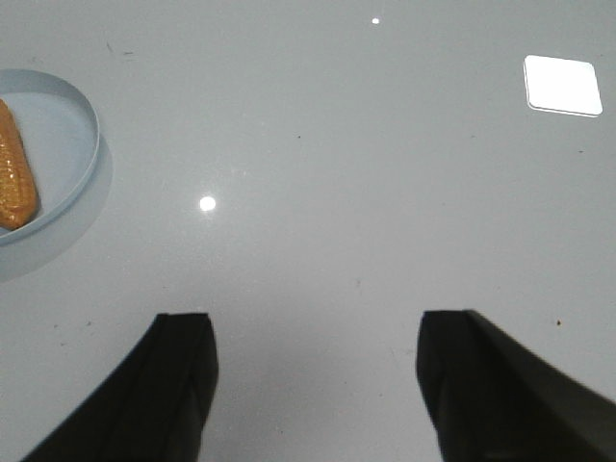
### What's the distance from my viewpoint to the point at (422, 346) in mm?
108 mm

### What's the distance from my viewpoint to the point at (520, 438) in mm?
77 mm

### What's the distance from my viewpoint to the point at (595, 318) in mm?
360 mm

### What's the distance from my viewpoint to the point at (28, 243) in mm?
376 mm

